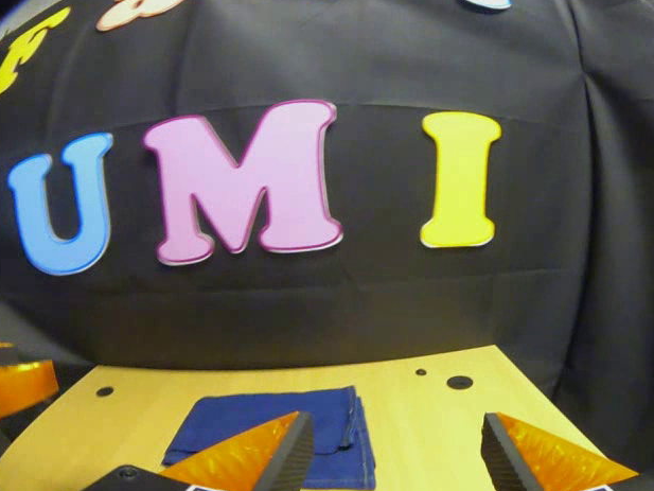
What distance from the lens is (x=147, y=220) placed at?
0.619m

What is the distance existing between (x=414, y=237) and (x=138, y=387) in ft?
2.499

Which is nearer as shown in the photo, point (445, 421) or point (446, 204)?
point (445, 421)

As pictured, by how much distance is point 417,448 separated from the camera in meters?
0.425

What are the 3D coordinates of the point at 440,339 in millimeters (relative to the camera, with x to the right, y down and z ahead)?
(249, 239, 698)

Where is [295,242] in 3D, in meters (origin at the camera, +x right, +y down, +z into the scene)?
(-0.060, -0.007, 0.637)

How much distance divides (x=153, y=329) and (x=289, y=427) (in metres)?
0.699

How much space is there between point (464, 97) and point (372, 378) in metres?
0.699

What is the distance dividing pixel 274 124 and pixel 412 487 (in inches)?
27.84

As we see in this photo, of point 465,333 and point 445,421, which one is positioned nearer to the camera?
point 445,421

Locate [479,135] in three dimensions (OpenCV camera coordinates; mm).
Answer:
(301, -266, 615)

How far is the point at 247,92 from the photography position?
583 mm

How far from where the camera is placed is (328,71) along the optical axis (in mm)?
587

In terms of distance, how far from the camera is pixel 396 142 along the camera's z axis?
617 mm

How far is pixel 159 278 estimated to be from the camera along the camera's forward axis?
651 mm

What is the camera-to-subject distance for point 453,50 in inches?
23.10

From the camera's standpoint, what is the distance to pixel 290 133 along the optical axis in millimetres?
601

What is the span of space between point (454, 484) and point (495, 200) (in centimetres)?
59.8

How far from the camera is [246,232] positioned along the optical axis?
2.060 ft

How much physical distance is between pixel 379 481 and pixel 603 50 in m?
1.208

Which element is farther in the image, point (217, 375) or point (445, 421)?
point (217, 375)
